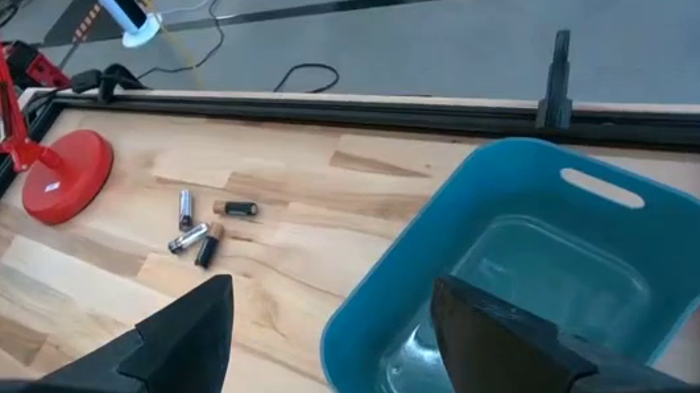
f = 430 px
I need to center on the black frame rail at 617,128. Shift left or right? right
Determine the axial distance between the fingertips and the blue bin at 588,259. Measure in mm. 177 millimeters
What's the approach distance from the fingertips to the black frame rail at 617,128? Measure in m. 0.230 meters
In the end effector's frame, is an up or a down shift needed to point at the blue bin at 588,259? down
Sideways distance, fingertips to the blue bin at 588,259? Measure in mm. right: 200 millimeters
